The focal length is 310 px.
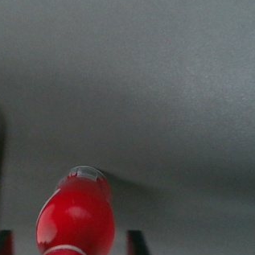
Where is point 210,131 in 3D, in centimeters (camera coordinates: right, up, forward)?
(8.0, -0.4, 31.7)

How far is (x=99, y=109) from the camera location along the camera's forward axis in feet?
1.00

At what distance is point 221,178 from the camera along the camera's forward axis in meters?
0.32

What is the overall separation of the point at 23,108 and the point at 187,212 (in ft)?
0.63

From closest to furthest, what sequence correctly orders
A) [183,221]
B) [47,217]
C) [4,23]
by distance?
1. [47,217]
2. [4,23]
3. [183,221]

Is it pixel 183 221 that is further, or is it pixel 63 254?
pixel 183 221

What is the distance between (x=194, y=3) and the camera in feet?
1.02

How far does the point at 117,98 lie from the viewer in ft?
1.00

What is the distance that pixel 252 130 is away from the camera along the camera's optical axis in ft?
1.06

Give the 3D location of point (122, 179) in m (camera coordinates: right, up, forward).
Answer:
(-0.006, -0.052, 0.308)

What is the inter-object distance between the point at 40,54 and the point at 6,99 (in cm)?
5.6

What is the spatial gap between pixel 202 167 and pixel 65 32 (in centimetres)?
18.8

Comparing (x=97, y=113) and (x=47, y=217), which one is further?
(x=97, y=113)

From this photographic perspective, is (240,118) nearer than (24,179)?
No

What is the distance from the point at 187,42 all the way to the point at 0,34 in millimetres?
182

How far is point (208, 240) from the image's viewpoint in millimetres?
320

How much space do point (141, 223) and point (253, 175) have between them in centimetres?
12.1

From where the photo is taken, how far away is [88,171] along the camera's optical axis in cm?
29.0

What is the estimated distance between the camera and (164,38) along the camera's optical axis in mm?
309

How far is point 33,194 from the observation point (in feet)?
0.98

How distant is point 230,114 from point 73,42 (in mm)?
169

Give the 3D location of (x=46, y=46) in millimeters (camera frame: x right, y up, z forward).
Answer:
(-79, 79, 296)

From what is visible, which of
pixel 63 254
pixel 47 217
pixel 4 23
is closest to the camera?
pixel 63 254
